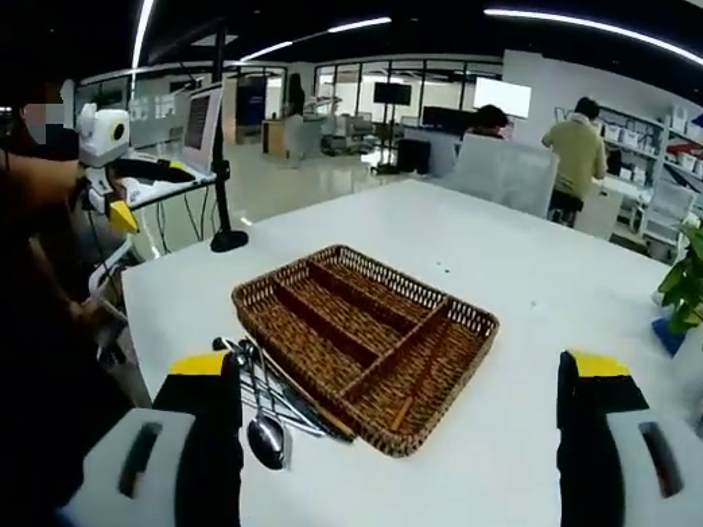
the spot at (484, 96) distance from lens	2.531 m.
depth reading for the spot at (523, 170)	0.953 m.
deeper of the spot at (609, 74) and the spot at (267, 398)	The spot at (609, 74).
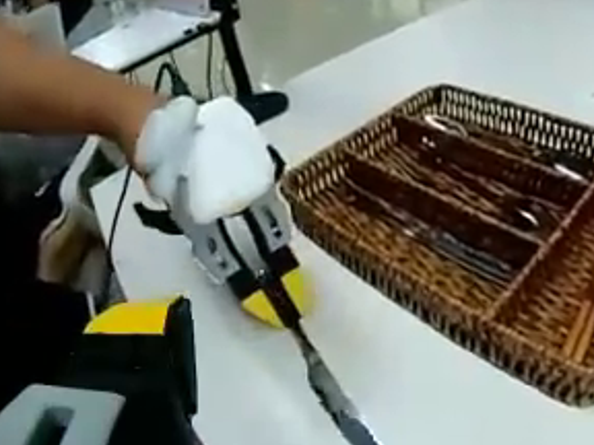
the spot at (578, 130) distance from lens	0.375 m.
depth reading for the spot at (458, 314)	0.282 m.
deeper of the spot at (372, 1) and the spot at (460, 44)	The spot at (372, 1).
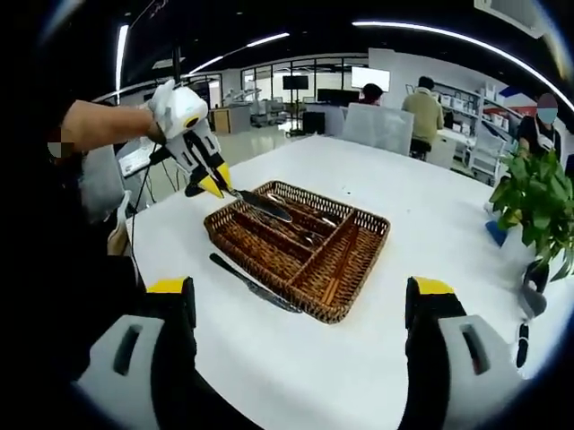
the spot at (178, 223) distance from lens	0.463 m.
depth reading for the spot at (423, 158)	2.111 m.
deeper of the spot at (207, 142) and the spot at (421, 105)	The spot at (421, 105).
